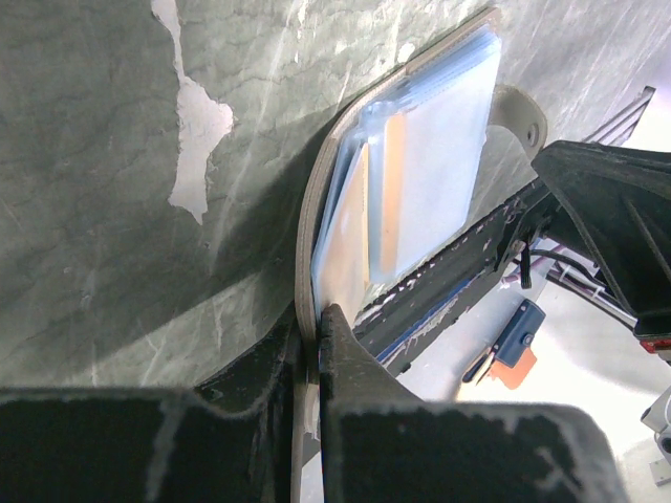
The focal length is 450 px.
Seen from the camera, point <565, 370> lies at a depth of 98.5 centimetres.
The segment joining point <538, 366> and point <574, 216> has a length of 87.1 centimetres.
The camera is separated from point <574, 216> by 19.3 centimetres.
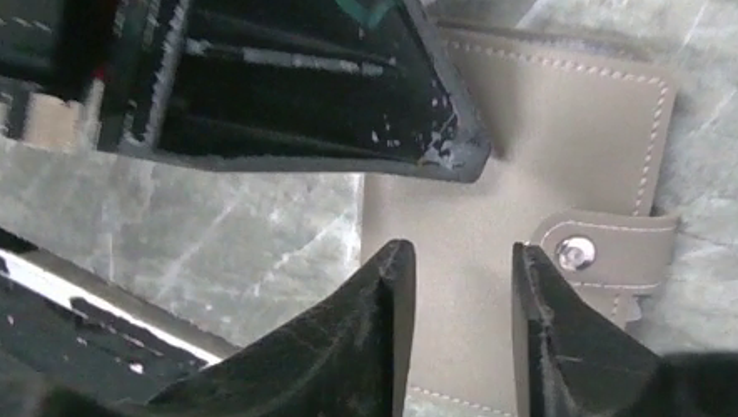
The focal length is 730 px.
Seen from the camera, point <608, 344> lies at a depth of 8.9 centimetres.
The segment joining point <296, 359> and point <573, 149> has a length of 11.2 centimetres.
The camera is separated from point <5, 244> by 28.6 centimetres.
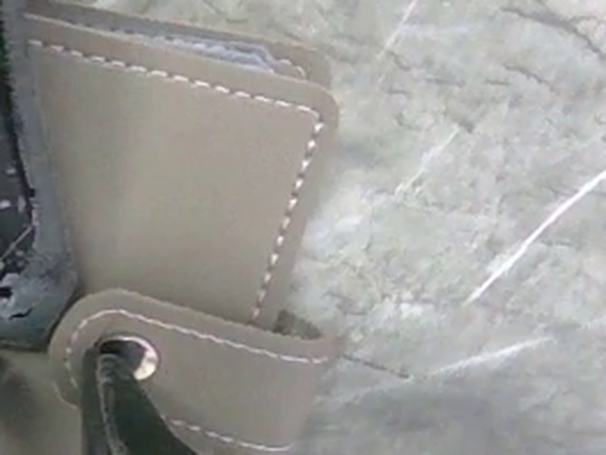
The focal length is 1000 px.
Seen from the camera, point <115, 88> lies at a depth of 13.9 centimetres.
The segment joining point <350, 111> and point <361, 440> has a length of 5.8 centimetres.
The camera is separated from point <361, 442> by 18.1 centimetres.
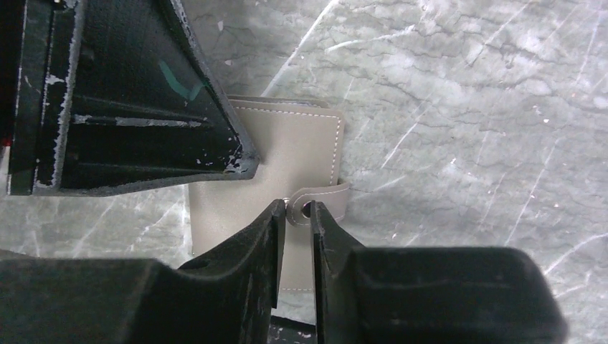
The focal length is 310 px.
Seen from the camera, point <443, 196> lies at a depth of 18.7 centimetres.
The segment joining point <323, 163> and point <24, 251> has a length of 18.9 centimetres.
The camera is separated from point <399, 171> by 18.1 centimetres.
